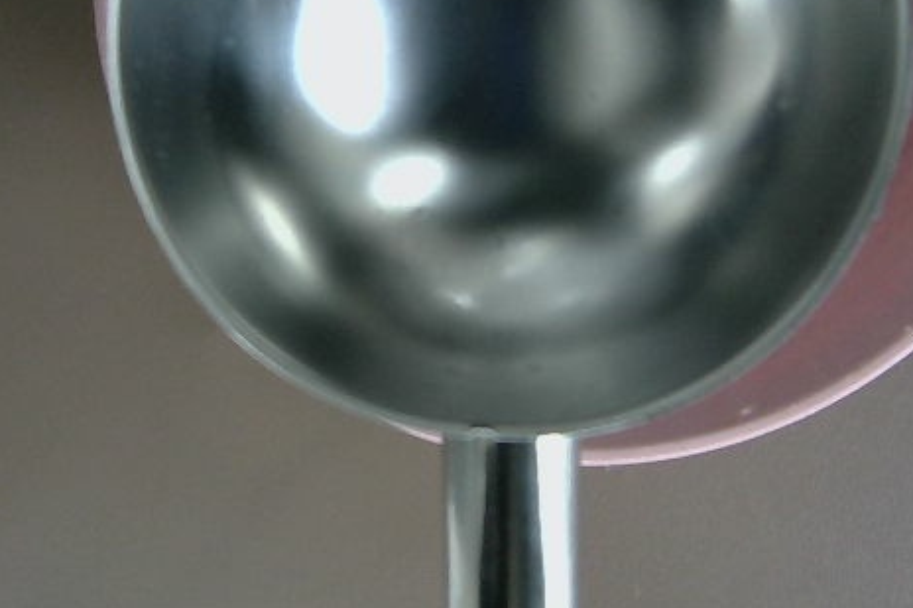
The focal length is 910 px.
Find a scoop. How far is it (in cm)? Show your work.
Position in the image: (506, 38)
Edge pixels: (142, 206), (878, 206)
Size in pixels = 878 - 142 = 736 px
True size ≈ 10.0 cm
Depth = focal length * true size / size in pixels = 910 * 10.0 / 736 = 12.4 cm
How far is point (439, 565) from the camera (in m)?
0.28
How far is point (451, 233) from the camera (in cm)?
12.6
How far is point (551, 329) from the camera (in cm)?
12.1
